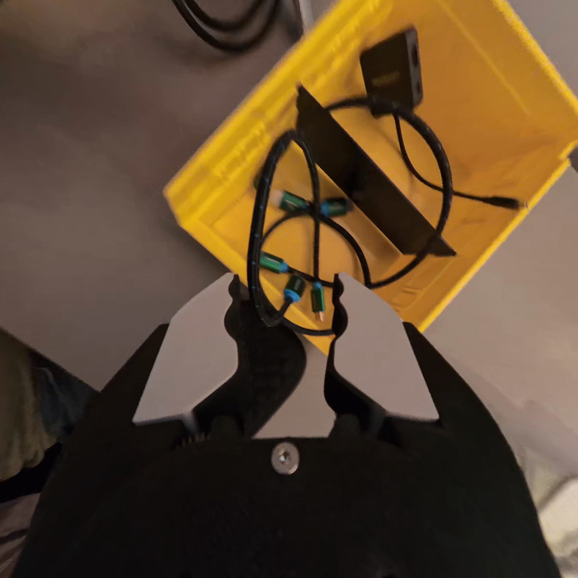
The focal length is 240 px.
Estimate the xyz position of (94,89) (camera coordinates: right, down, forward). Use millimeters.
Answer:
(-198, -203, 247)

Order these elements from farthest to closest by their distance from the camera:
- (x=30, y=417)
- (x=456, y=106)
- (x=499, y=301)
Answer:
(x=30, y=417), (x=499, y=301), (x=456, y=106)

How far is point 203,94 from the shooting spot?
259 millimetres

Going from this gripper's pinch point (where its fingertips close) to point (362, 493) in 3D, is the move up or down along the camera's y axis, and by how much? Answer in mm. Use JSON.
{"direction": "down", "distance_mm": 45}

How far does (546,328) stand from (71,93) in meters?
0.63

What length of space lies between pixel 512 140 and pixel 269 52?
0.882 ft

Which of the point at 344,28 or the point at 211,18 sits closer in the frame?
the point at 344,28

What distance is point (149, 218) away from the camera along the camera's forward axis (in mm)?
263

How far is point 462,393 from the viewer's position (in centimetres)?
6.7

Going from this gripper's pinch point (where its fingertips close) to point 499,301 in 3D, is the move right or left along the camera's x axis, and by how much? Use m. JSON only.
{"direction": "right", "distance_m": 0.277}

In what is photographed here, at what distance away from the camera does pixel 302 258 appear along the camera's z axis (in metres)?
0.28

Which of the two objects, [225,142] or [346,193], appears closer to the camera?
[225,142]

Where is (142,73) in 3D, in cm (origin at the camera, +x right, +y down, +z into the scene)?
(-15.2, -22.4, 25.1)

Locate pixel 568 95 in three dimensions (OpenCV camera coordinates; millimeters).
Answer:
(225, -156, 195)

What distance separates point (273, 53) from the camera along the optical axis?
10.39 inches

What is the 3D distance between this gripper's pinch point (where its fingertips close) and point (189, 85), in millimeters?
259

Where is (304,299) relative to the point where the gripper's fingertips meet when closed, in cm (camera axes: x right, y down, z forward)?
(2.0, 2.0, 13.7)

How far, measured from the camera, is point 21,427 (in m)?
0.35

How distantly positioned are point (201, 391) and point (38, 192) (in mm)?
321

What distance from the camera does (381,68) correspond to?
23.4cm

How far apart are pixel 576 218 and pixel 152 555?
512mm

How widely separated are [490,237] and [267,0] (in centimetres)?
33.2

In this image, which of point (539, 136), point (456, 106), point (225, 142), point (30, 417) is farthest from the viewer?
point (30, 417)

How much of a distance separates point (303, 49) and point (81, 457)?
0.24 meters

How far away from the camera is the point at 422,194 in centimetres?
29.3

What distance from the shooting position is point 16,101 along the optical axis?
0.24 m

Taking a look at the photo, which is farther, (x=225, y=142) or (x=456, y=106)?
(x=456, y=106)
